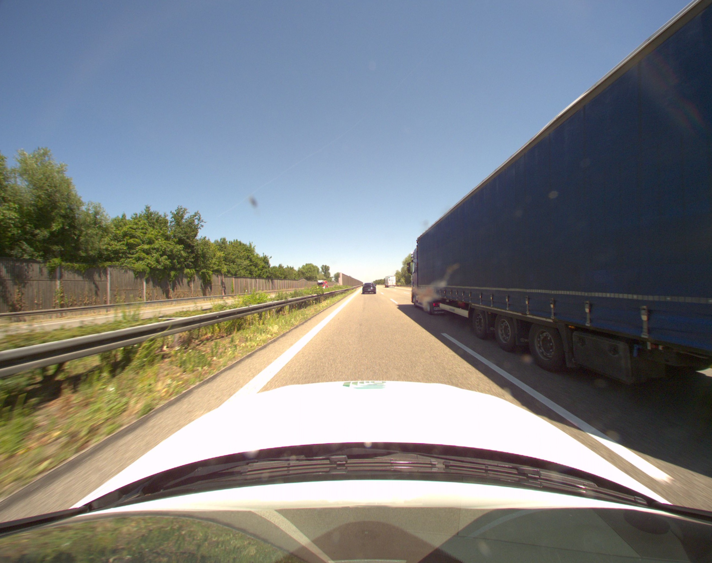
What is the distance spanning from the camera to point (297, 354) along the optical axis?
5858 millimetres

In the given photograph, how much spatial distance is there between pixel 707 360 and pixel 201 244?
48768 millimetres

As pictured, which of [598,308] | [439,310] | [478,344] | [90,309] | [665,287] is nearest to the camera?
[665,287]

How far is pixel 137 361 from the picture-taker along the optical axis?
447 cm

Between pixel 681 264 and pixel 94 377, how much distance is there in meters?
7.84

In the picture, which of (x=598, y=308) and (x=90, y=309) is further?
(x=90, y=309)

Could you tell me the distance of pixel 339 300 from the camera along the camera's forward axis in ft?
78.6

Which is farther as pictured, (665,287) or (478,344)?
(478,344)

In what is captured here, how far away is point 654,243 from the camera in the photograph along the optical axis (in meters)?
2.75

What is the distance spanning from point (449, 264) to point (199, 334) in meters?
7.80

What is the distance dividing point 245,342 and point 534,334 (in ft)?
21.7

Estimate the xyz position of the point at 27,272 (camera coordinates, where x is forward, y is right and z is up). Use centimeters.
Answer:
(1922, -2407, 55)

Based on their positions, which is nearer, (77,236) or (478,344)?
(478,344)

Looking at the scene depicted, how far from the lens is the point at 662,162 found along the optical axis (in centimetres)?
266

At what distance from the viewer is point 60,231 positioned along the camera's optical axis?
21865mm

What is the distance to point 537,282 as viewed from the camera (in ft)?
15.2

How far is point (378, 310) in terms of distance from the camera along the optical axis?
587 inches

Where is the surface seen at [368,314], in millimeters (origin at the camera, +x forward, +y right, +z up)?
(13111, 389, -1670)

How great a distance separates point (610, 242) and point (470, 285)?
443 centimetres

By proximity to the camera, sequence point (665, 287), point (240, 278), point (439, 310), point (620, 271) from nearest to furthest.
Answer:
point (665, 287), point (620, 271), point (439, 310), point (240, 278)

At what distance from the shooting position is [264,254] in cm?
6356

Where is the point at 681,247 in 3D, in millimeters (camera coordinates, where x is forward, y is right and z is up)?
(2511, 3018, 297)

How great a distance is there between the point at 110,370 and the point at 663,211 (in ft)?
24.9
